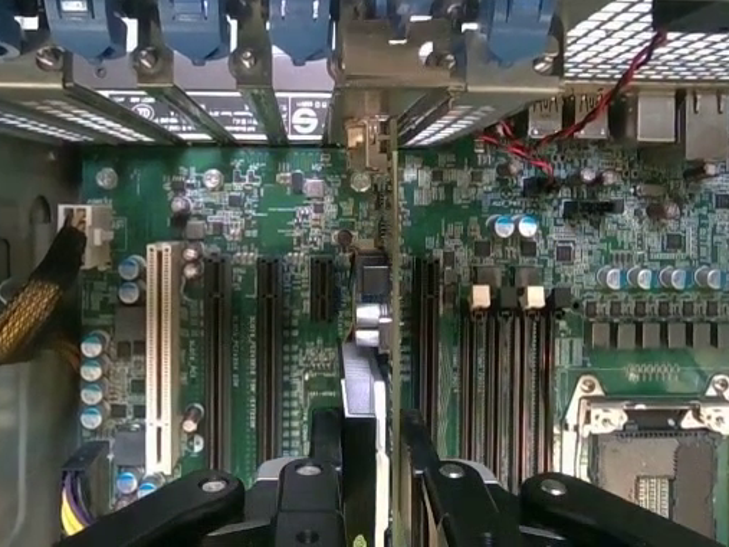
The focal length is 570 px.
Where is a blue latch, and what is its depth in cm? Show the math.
Position in the image: (193, 20)
Opposite edges: (163, 30), (223, 19)
Size in pixels = sqrt((223 - 163)^2 + (30 - 19)^2) = 61 px
Actual size ≈ 1.1 cm
Distance from the camera = focal length * actual size / size in pixels = 570 * 1.1 / 61 = 10.3 cm
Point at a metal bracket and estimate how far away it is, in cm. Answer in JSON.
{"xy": [365, 130], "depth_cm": 19.2}
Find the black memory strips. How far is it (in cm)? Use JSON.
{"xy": [514, 360], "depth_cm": 22.4}
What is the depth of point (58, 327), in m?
0.21
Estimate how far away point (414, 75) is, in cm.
11.7
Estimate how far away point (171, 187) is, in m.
0.23
